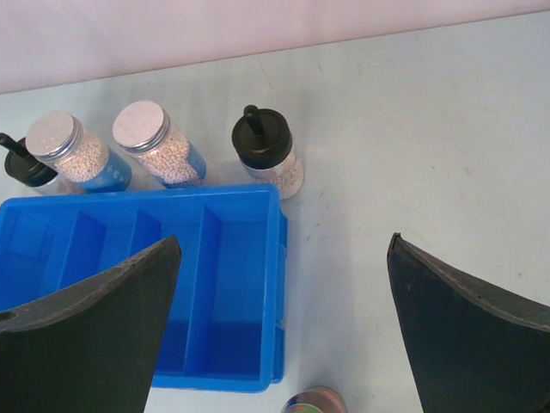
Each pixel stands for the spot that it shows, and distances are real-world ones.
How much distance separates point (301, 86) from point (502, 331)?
0.505 m

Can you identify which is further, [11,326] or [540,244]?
[540,244]

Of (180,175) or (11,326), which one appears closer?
(11,326)

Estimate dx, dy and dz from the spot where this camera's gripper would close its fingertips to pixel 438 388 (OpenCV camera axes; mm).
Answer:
(42, 33, -50)

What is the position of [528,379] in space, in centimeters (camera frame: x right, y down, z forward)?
(4.4, 3.0, 6.3)

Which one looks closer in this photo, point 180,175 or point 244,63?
point 180,175

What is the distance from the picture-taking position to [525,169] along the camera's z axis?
16.56 inches

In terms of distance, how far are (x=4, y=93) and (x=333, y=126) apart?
0.605 meters

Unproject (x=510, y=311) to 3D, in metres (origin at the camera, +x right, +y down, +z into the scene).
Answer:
(0.050, 0.022, 0.076)

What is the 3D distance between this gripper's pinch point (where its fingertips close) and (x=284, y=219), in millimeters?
283

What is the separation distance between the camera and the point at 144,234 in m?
0.452

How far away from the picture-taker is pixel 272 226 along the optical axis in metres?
0.370

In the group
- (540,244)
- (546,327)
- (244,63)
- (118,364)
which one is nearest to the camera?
(546,327)

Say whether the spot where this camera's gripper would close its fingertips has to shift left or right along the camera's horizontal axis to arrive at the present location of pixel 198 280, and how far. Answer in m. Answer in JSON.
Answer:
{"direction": "left", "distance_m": 0.084}

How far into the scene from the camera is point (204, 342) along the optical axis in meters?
0.401

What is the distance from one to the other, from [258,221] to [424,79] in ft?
0.972

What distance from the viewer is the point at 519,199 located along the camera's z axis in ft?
1.342

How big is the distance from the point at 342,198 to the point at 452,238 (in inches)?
5.24

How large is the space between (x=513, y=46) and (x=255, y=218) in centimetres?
41.6

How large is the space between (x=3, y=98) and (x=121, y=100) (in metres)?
0.244

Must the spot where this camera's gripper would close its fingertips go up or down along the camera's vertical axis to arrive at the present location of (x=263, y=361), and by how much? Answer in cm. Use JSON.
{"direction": "down", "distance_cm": 11.8}

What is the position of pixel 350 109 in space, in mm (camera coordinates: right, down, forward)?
(103, -132, 503)

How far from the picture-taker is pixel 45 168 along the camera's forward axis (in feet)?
1.447

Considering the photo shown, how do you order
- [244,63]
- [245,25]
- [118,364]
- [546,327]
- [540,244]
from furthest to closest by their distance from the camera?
1. [244,63]
2. [245,25]
3. [540,244]
4. [118,364]
5. [546,327]

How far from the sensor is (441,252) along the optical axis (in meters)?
0.406

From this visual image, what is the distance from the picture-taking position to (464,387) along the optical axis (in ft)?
0.280

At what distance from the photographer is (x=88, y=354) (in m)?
0.083
